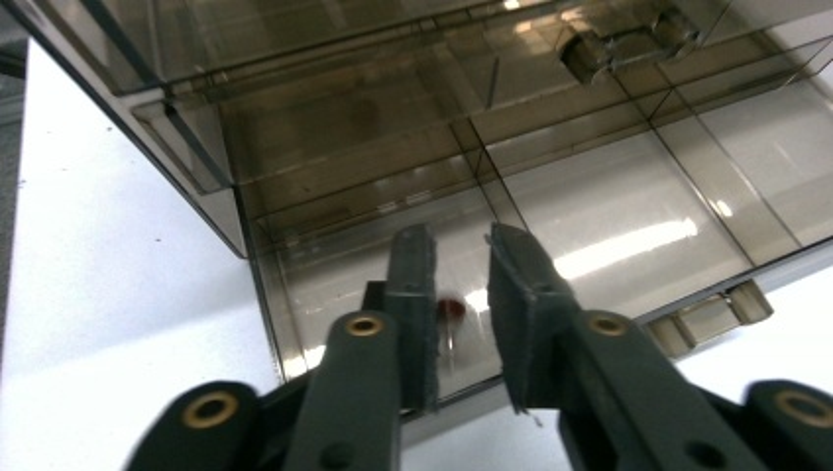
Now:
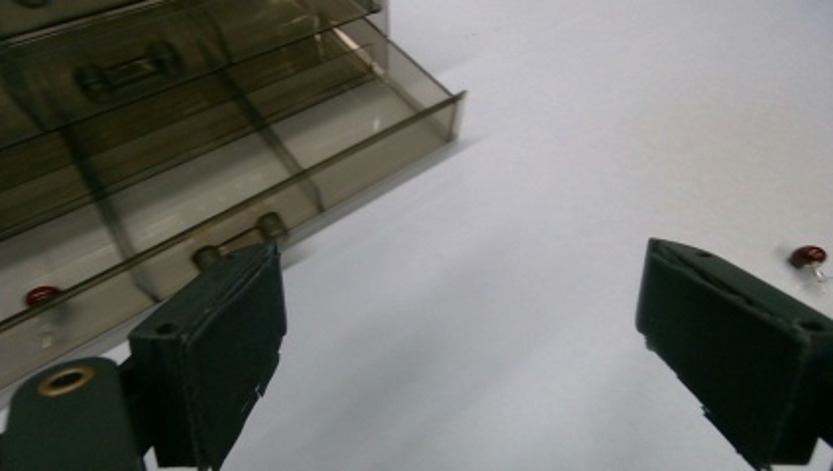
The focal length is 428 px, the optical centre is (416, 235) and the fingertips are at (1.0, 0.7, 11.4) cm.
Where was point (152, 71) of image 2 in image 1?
[651, 45]
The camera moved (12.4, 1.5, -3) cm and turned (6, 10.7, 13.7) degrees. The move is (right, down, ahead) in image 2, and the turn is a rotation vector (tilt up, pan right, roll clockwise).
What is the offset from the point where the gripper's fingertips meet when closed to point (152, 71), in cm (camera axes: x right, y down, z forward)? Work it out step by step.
Match in image 1: (651, 45)
Lens distortion: small
Without the rotation = (651, 45) rotated by (-6, -10.7, -13.7) degrees = (509, 72)
Shift in x = 509 - 152 = 357 px
Pixels from centre = 509 - 416 = 93 px
Depth = (focal length · move right - pixels from centre · move ahead) / shift = (428 · 12.4 - 93 · (-3)) / 357 = (5307.2 - (-279)) / 357 = 5586.2 / 357 = 15.6 cm
Right of the camera = (x - centre x) · depth / focal length = (152 - 416) · 15.6 / 428 = -9.6 cm
Down from the camera = (y - centre y) · depth / focal length = (71 - 235) · 15.6 / 428 = -6.0 cm
Offset = (right, down, depth) - fingertips = (-9.6, -6.0, 15.6) - (1.0, 0.7, 11.4) = (-10.6, -6.7, 4.2) cm
Between the fingers? no
